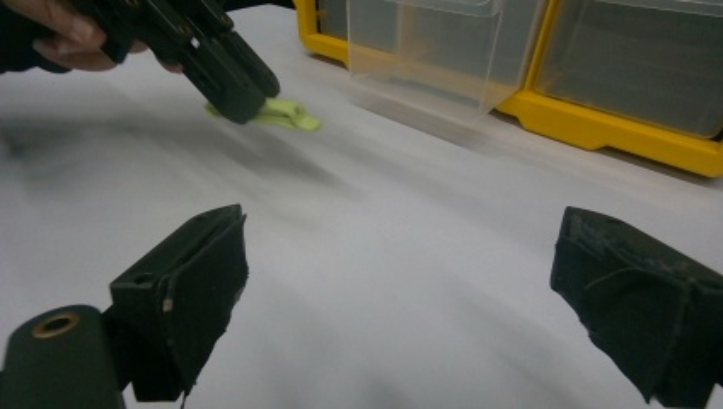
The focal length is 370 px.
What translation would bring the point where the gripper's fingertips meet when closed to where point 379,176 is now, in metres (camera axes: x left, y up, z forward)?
(-0.004, 0.027, 0.128)

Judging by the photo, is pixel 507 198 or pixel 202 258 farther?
pixel 507 198

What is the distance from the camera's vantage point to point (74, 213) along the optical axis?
0.695ft

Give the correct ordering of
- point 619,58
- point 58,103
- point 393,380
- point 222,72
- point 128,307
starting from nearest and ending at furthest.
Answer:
point 128,307 → point 393,380 → point 222,72 → point 619,58 → point 58,103

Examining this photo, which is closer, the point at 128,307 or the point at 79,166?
the point at 128,307

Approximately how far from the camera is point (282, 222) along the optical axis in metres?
0.207

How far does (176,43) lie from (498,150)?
0.211 metres

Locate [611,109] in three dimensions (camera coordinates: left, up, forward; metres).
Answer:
(-0.172, 0.065, 0.251)

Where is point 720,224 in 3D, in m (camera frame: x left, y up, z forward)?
(-0.201, -0.010, 0.205)

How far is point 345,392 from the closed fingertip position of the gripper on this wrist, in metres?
0.066

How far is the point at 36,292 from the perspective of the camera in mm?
170

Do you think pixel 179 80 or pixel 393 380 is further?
pixel 179 80

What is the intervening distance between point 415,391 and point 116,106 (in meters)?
0.334

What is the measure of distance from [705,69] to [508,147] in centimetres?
11.2

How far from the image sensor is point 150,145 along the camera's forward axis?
27.0 cm

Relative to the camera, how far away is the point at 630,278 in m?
0.068

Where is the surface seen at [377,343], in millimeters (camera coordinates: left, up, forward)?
(-7, -56, 150)

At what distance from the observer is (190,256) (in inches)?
2.84

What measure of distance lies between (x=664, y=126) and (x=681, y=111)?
12mm

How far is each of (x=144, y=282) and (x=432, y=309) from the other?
0.408 feet

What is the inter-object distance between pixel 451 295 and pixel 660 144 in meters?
0.181

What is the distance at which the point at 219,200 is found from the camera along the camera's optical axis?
222mm

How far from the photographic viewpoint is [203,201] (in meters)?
0.220

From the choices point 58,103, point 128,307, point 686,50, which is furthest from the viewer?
point 58,103

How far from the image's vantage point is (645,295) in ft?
0.216

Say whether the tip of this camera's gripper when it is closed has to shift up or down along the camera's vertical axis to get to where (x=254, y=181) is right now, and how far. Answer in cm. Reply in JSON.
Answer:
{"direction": "up", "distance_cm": 2.4}

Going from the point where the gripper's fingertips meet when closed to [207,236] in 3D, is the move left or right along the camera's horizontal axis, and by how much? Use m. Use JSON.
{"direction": "left", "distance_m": 0.042}
